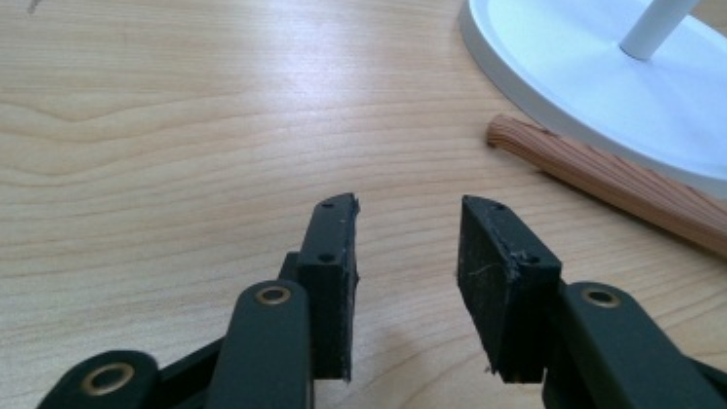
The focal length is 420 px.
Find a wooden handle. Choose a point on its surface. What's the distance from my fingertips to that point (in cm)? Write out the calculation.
Where the fingertips would meet: pixel (402, 252), depth ≈ 11.4 cm
Wooden handle: pixel (675, 207), depth ≈ 16.5 cm
Ahead = object depth − fingertip depth = 16.5 − 11.4 = 5.1 cm
Right of the fingertips ≈ 11.2 cm
Down from the fingertips ≈ -1.4 cm
Total distance = √(ahead² + right² + down²) = √(5.1² + 11.2² + (-1.4)²) = 12.4 cm
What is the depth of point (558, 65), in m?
0.220
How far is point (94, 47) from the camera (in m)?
0.167
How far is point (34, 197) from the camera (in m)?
0.124
